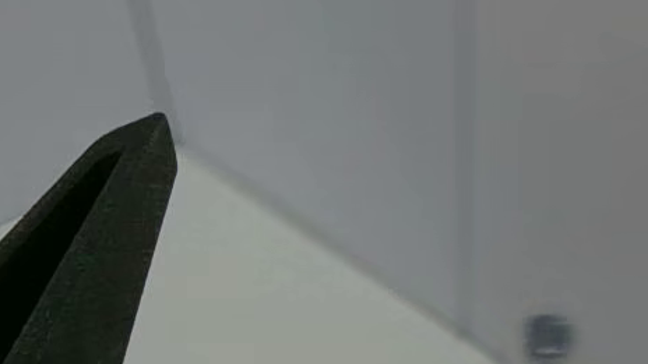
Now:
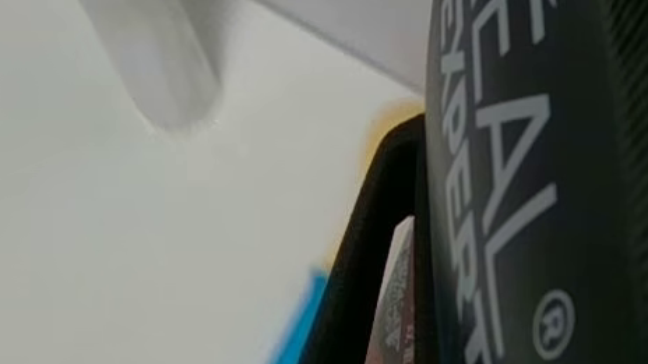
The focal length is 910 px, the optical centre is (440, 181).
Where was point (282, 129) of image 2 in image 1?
out of view
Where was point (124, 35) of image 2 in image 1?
out of view
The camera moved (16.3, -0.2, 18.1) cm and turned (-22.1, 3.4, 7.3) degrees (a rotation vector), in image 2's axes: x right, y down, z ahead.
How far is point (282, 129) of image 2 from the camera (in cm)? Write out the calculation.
Match in image 1: out of view, so can't triangulate
Estimated depth ~ 44.3 cm
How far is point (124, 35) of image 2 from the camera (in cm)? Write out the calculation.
Match in image 1: out of view, so can't triangulate
Estimated depth ~ 38.4 cm
